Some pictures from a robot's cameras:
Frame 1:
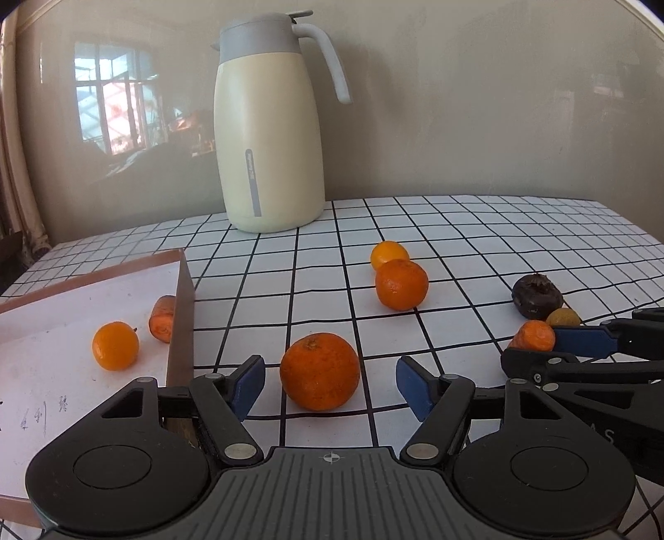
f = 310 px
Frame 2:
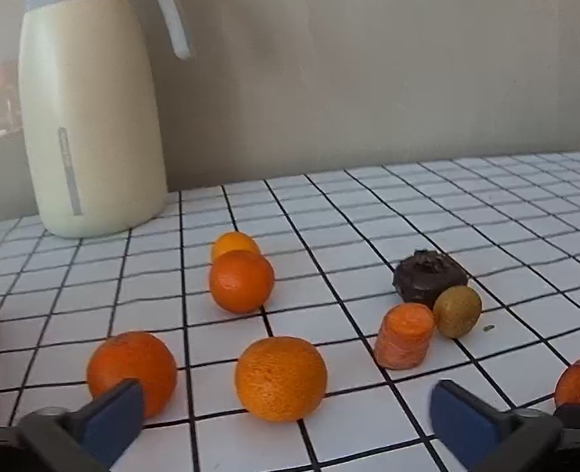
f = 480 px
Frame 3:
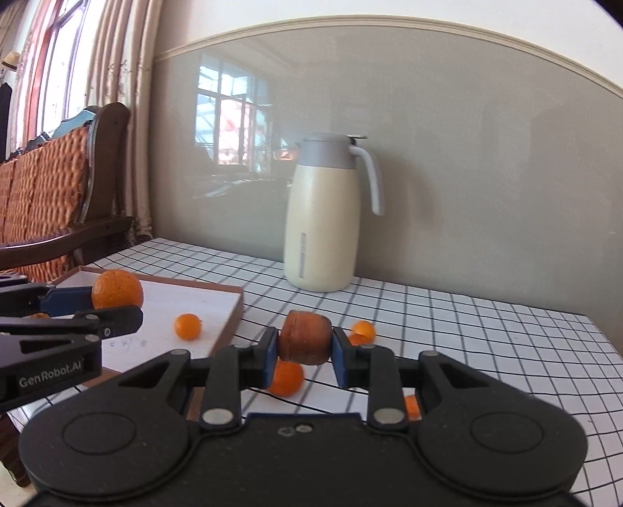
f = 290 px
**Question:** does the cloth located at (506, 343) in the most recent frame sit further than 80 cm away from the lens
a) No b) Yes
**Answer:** a)

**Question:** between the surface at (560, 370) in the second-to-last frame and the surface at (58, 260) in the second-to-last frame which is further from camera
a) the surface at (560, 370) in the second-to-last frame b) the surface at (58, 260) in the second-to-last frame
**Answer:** b)

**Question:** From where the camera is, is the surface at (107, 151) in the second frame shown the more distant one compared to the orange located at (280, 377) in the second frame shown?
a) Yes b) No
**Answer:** a)

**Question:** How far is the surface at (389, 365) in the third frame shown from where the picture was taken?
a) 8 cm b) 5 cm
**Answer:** a)

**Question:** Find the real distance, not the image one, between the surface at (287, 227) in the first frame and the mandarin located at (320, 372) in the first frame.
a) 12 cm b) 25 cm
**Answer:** b)

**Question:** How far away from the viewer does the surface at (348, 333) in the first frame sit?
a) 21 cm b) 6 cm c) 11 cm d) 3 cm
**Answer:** a)

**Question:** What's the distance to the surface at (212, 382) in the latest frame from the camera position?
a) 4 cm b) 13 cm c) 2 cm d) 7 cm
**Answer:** d)

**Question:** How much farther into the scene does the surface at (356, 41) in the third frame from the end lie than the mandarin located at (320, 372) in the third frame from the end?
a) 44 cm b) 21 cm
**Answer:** b)

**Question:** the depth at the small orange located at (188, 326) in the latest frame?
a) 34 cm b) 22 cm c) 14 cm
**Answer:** a)

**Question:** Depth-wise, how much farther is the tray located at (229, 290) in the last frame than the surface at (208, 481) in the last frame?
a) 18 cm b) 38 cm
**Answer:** b)

